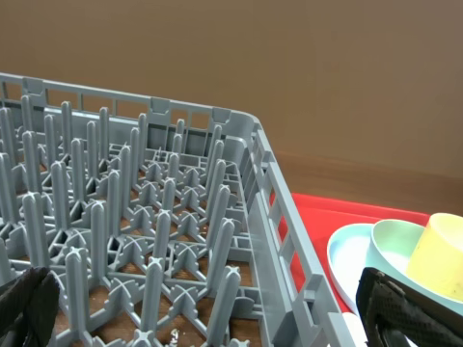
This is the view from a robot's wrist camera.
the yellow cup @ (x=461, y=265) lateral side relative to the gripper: Right
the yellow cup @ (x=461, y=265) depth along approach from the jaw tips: 14.1 centimetres
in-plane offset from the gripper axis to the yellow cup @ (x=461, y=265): Right: 22.6 centimetres, down: 12.2 centimetres
